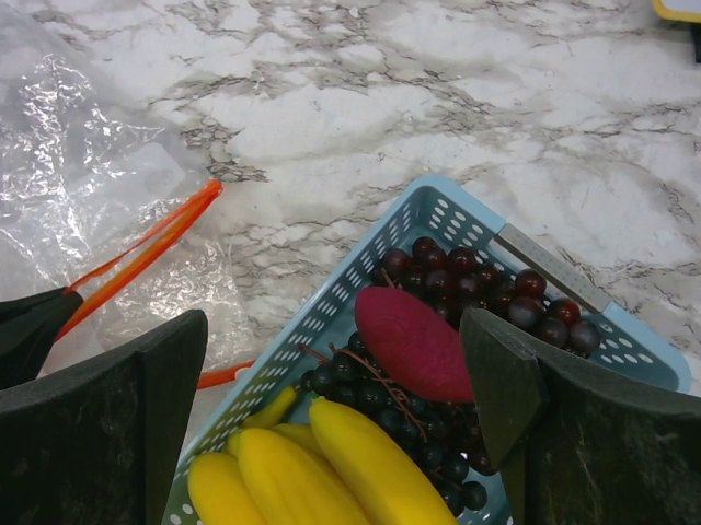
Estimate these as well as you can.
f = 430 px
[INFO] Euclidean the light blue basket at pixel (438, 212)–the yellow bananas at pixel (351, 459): 0.179 m.
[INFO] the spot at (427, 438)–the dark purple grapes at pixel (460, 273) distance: 0.114 m.
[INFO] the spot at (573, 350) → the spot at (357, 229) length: 0.189 m.
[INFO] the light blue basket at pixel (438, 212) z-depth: 0.316 m.
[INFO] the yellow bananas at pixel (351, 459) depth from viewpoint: 0.226 m.
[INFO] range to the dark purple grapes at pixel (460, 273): 0.307 m.
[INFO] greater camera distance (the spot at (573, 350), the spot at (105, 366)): The spot at (573, 350).
